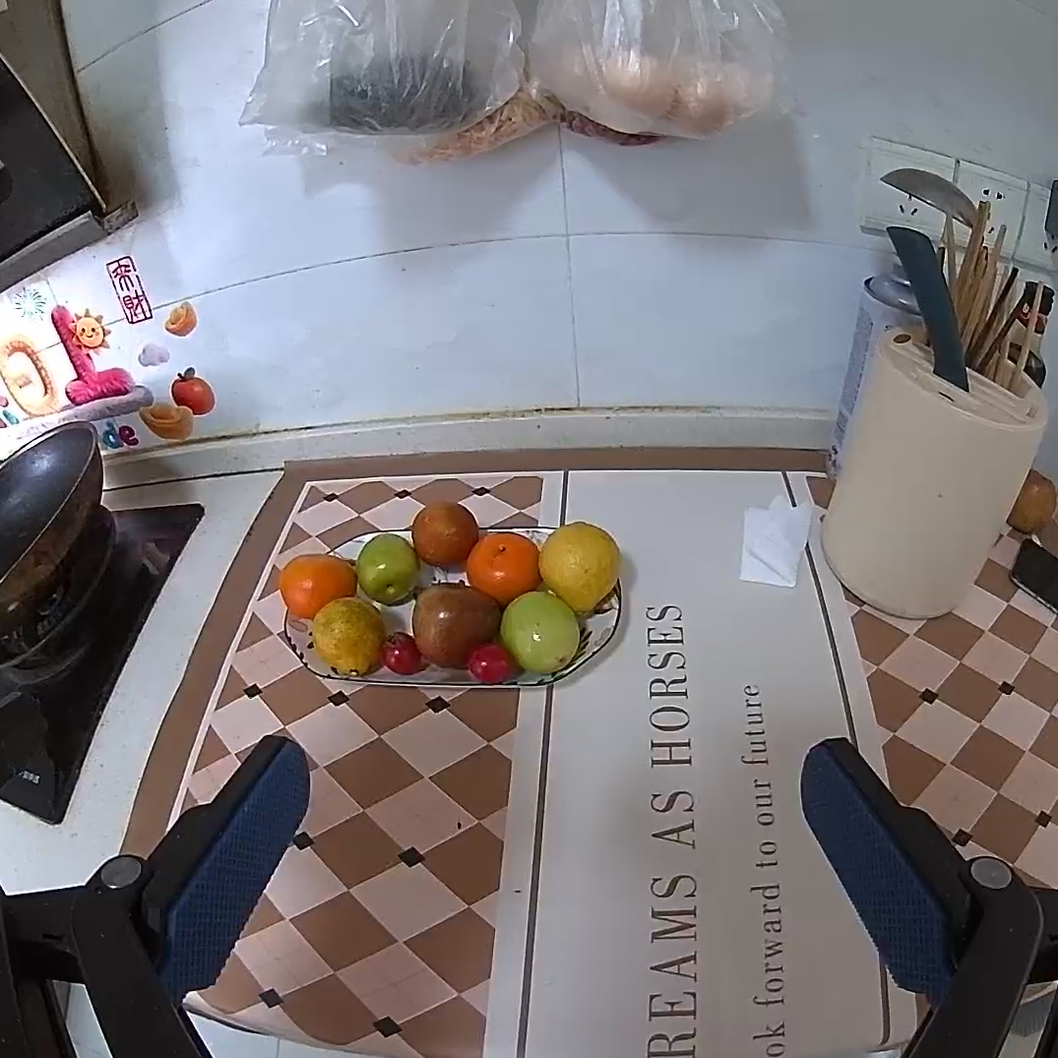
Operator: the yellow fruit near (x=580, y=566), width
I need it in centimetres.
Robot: I'd estimate 6.2 cm.
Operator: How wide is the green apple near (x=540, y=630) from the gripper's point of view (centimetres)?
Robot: About 5.2 cm.
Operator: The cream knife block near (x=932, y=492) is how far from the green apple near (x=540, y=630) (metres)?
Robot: Straight line: 0.298 m.
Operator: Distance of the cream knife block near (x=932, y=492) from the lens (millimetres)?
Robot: Depth: 370 mm.
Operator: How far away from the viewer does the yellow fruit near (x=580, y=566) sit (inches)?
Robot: 17.2 in.
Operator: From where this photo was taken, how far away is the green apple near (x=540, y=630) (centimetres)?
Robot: Looks like 41.6 cm.
